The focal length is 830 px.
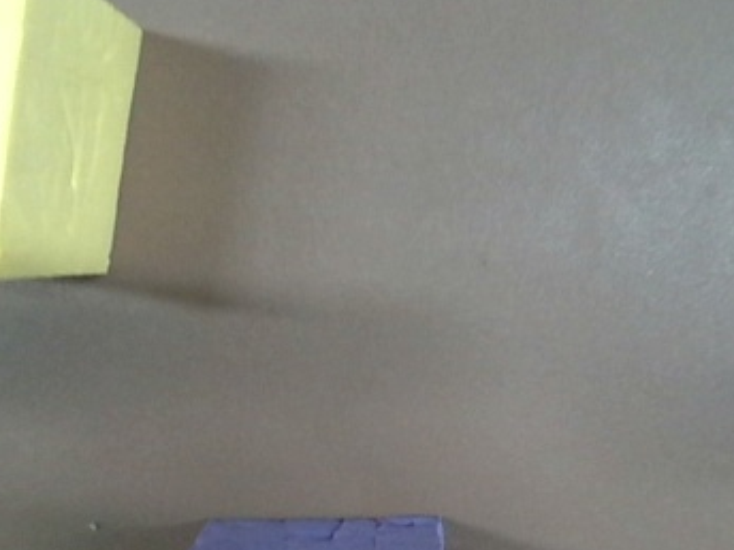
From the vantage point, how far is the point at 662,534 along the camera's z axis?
8.13 inches

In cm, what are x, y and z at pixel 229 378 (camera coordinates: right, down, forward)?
(-3.6, 2.7, 21.5)

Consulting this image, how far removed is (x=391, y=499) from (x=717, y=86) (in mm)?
132

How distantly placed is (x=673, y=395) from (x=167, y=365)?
13.0 cm

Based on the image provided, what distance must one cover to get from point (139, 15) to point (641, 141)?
129 mm

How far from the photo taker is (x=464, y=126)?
0.210 m

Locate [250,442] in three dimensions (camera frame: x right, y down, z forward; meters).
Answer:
(-0.031, 0.044, 0.214)

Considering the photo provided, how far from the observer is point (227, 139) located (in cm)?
21.4

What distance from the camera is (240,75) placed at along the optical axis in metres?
0.214

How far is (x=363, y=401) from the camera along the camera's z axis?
212 millimetres

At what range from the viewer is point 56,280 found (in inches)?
8.58

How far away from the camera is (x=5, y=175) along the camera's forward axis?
16.0cm

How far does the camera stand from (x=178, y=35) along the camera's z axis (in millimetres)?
215

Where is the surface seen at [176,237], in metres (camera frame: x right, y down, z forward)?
(-0.049, -0.009, 0.216)

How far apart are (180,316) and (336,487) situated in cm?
6.0

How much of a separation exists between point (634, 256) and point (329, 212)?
77mm

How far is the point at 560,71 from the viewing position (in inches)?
8.19

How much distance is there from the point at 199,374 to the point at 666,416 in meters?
0.121
